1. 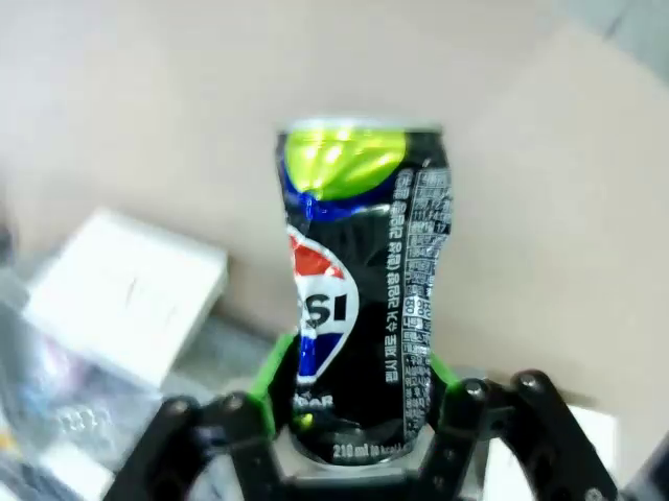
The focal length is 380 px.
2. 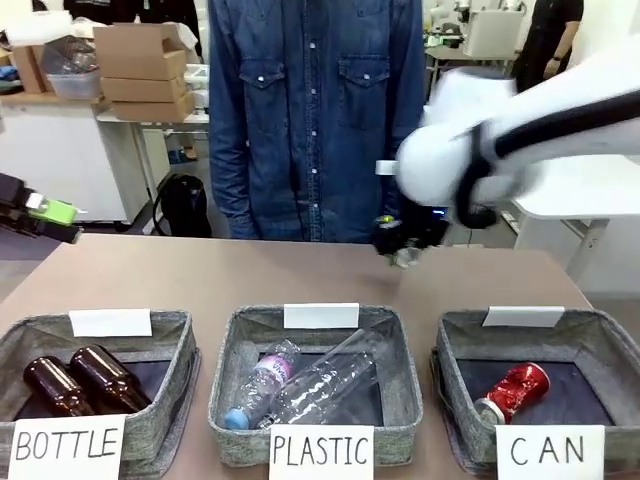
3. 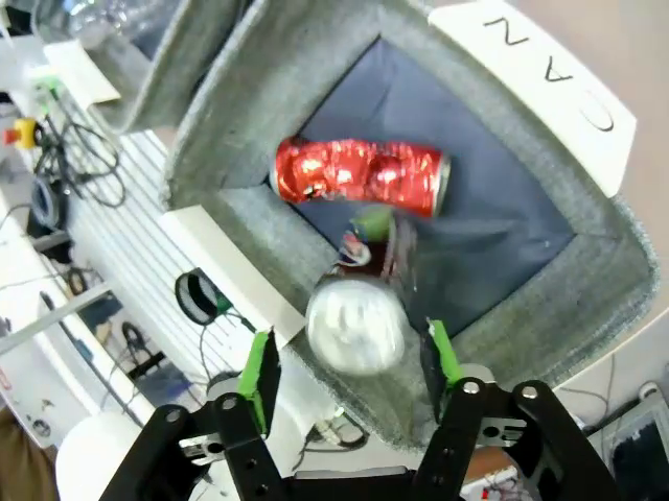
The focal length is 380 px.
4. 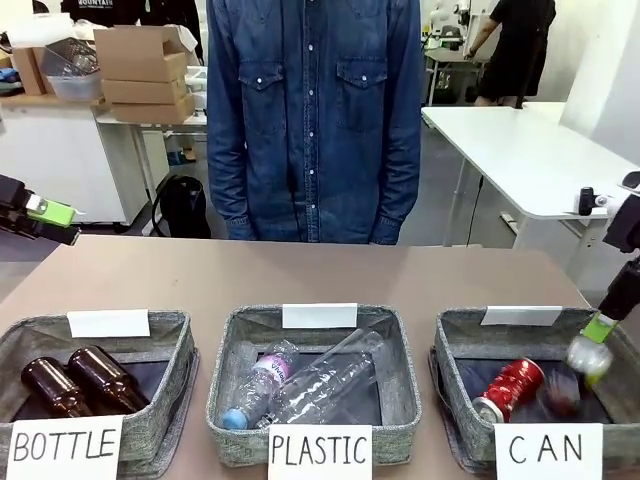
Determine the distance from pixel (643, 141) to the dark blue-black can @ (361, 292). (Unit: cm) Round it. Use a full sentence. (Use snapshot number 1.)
The direct distance between pixel (643, 141) and the dark blue-black can @ (361, 292) works out to 30 cm.
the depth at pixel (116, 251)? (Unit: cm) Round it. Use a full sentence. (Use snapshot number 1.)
The distance from the camera to pixel (116, 251) comes out to 25 cm.
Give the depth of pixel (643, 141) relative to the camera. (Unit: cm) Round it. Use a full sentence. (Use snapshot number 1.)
Pixel (643, 141) sits 23 cm from the camera.
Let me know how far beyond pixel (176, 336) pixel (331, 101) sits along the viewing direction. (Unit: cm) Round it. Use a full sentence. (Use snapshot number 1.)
Pixel (331, 101) is more remote from the camera than pixel (176, 336) by 3 cm.
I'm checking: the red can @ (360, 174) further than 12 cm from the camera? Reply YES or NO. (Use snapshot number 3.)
YES
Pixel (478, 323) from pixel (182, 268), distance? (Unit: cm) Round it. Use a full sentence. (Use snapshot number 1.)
Pixel (182, 268) lies at a distance from pixel (478, 323) of about 22 cm.
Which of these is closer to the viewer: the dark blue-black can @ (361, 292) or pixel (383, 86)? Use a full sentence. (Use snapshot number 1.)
When the dark blue-black can @ (361, 292) and pixel (383, 86) are compared by distance to the camera, the closer is the dark blue-black can @ (361, 292).
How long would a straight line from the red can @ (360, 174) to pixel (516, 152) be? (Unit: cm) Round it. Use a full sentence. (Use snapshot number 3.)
Pixel (516, 152) lies at a distance from the red can @ (360, 174) of about 11 cm.
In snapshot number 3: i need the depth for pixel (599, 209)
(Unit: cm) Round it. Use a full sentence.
The depth of pixel (599, 209) is 22 cm.
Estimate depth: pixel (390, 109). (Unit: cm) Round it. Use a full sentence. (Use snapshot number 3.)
The range from the camera to pixel (390, 109) is 27 cm.
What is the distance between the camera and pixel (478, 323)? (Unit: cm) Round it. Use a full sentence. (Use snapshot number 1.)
The z-distance from the camera to pixel (478, 323) is 28 cm.
